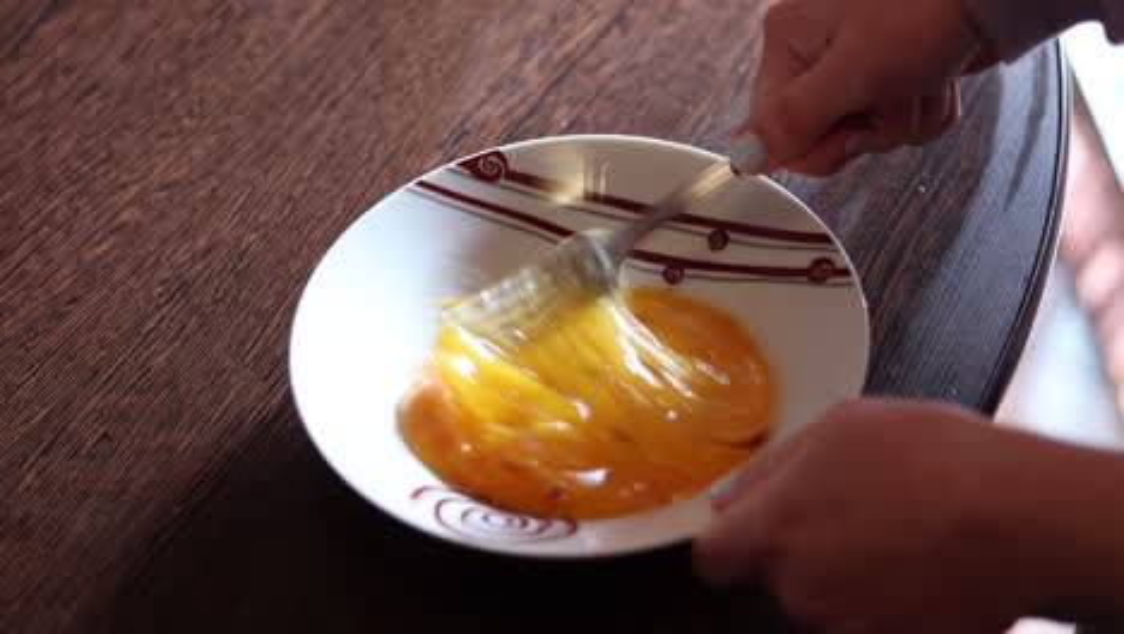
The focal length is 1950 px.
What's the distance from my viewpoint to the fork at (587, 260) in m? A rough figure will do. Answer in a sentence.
The camera sees the fork at (587, 260) at a depth of 0.72 m.

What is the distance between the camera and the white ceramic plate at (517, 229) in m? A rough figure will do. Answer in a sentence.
The white ceramic plate at (517, 229) sits 0.74 m from the camera.

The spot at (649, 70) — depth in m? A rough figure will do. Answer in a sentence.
Looking through the camera, the spot at (649, 70) is about 0.80 m away.

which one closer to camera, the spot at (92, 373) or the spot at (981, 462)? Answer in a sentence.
Between the spot at (92, 373) and the spot at (981, 462), the one closer to the camera is the spot at (981, 462).

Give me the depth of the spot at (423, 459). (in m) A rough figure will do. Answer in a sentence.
The range from the camera to the spot at (423, 459) is 0.66 m.

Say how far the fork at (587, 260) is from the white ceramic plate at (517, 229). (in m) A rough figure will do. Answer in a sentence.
A string stretched from the fork at (587, 260) to the white ceramic plate at (517, 229) would measure 0.04 m.

